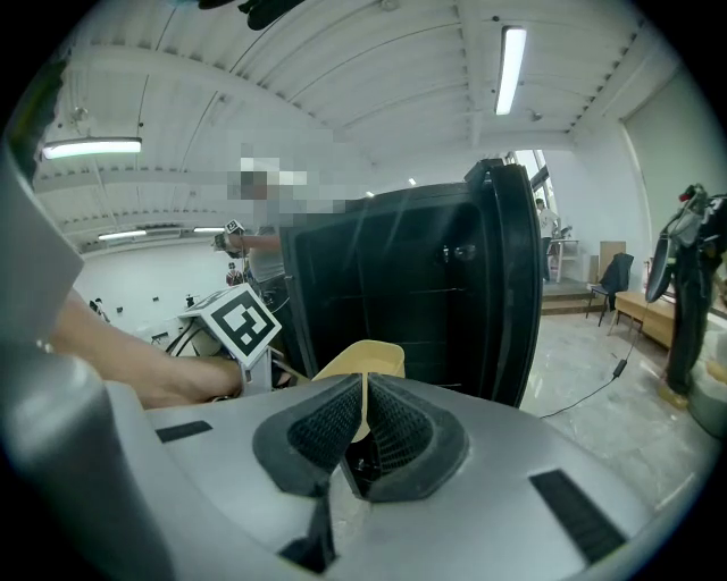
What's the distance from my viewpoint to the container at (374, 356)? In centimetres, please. 31.5 centimetres.
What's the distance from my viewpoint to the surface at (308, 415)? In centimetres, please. 6.2 centimetres.
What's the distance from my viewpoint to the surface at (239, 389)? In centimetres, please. 13.4 centimetres.
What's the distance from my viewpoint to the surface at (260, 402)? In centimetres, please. 6.4 centimetres.
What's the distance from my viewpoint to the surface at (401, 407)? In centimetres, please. 7.4 centimetres.
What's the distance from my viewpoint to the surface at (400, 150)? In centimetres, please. 239.5 centimetres.
